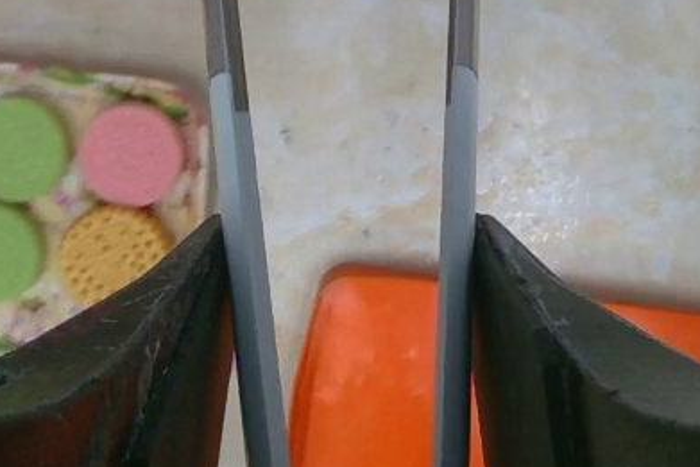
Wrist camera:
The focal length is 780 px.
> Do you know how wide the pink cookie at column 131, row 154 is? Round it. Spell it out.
five centimetres
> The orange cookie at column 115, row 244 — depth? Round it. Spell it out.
thirty-three centimetres
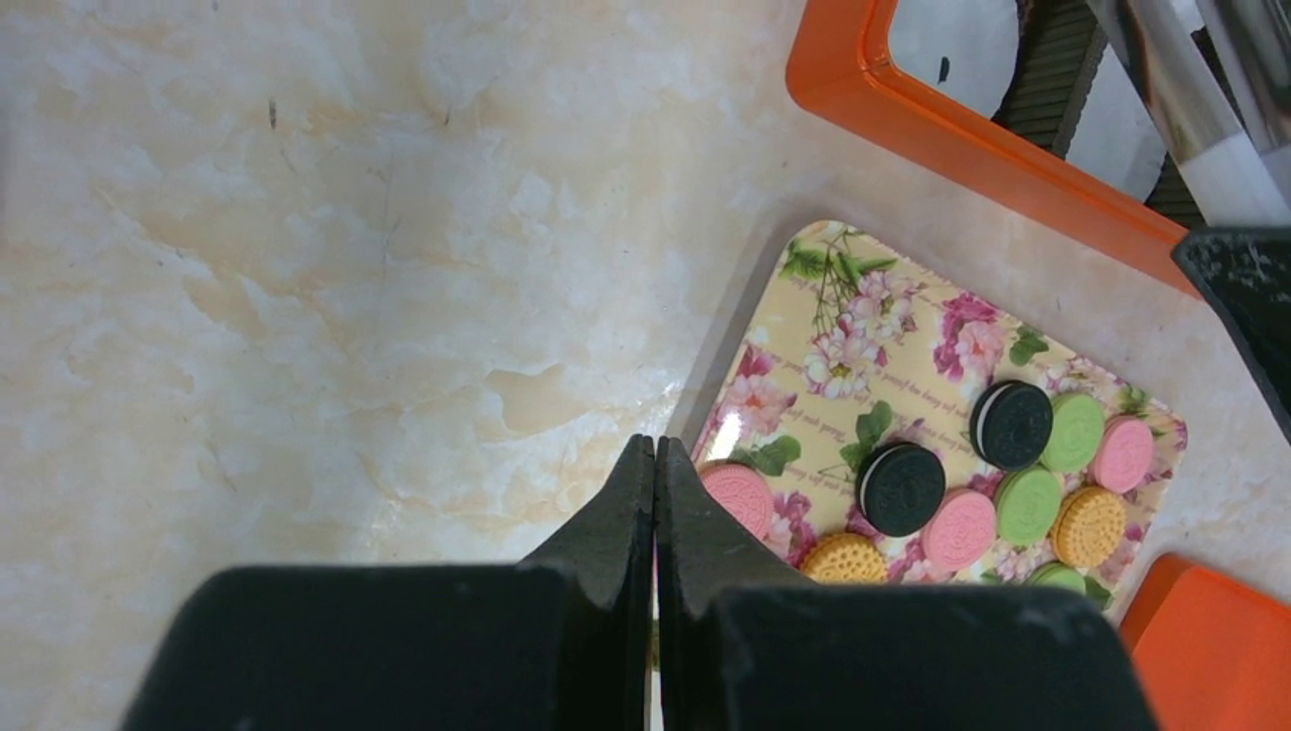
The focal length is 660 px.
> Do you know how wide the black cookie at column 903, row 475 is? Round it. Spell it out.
five centimetres
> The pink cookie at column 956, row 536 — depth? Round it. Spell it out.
thirty-four centimetres
